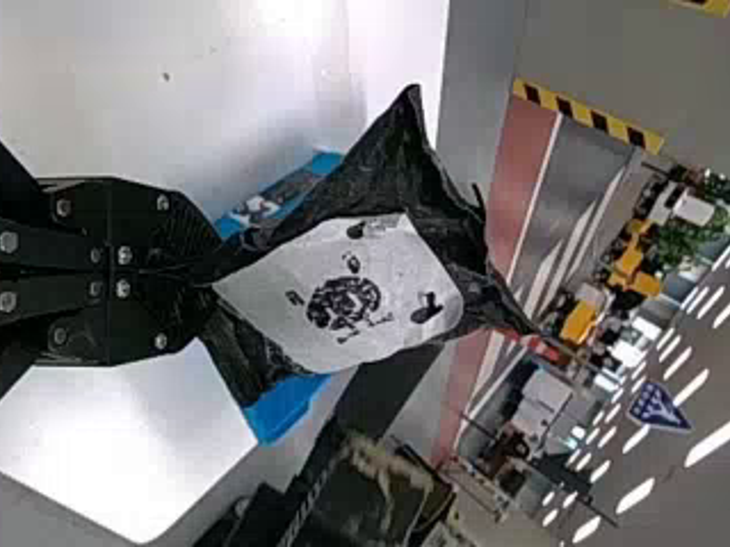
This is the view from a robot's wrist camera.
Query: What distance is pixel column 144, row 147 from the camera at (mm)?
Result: ~359 mm
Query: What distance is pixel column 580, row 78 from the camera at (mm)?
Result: ~2292 mm
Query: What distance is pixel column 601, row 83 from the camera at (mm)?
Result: ~2240 mm
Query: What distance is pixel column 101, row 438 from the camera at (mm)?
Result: ~478 mm
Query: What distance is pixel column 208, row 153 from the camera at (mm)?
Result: ~405 mm
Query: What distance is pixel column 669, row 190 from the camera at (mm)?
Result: ~8675 mm
